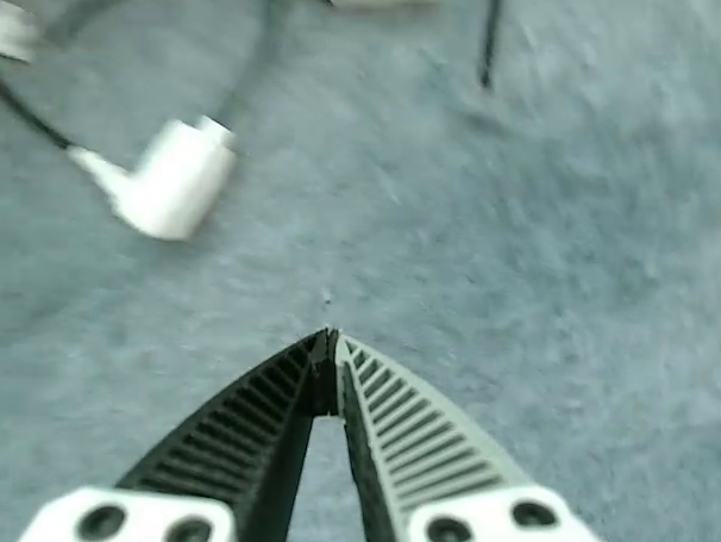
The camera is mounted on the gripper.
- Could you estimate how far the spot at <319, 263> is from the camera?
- 231 millimeters
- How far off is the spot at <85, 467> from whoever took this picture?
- 249 millimeters
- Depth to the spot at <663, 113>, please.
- 216 millimeters
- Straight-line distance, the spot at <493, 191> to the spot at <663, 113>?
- 71 millimeters
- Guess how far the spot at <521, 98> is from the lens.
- 217 millimeters
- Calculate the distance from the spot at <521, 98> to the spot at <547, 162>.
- 28 millimeters
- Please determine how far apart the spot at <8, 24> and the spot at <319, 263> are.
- 172 millimeters
